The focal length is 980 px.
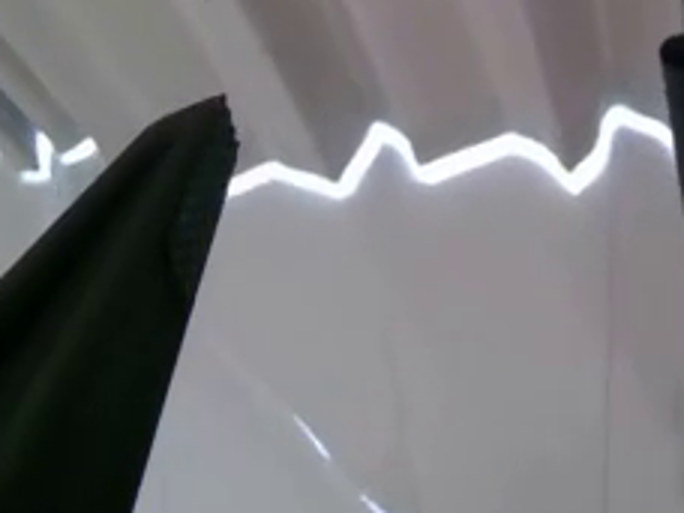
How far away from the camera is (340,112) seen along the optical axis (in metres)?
1.42

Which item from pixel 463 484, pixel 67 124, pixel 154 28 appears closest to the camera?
pixel 463 484

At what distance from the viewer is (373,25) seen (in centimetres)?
128.3

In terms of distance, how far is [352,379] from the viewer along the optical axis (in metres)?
1.28

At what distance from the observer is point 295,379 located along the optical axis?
130.6 cm

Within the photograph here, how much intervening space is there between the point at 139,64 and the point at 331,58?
0.28 metres

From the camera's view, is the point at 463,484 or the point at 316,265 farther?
the point at 316,265

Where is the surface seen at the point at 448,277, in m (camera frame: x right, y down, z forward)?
(0.144, 0.028, 1.301)

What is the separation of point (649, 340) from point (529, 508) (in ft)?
0.80

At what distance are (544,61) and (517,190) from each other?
0.624ft

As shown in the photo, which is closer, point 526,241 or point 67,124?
point 526,241

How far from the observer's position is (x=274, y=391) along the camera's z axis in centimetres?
130.8

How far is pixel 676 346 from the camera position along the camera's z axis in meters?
1.14

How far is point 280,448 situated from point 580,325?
39.8 cm

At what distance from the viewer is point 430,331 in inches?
50.07

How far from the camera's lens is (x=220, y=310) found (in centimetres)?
140.1

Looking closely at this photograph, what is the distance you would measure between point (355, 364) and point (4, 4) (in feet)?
2.22

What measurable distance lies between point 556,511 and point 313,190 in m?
0.60

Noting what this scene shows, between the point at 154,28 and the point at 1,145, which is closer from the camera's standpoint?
the point at 154,28

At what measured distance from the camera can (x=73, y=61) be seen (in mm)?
1457

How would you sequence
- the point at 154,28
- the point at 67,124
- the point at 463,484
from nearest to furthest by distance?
the point at 463,484, the point at 154,28, the point at 67,124

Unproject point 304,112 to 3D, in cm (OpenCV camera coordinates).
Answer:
(-4.9, -20.3, 140.0)

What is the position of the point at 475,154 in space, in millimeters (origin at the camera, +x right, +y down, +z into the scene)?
(193, -145, 1392)
